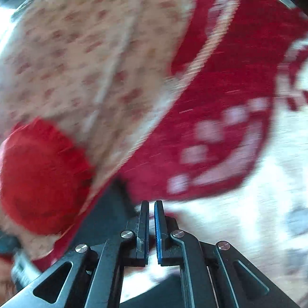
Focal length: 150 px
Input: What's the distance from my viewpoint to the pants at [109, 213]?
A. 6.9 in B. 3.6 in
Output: A
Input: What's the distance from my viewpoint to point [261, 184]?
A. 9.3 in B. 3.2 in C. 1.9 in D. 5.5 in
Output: B
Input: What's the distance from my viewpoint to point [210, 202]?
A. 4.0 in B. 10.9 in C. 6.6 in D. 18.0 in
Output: A
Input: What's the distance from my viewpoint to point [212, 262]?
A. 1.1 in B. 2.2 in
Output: B
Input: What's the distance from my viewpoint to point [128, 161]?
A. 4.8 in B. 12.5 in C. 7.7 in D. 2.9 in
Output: C
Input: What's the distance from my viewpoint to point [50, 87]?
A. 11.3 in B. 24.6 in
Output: A
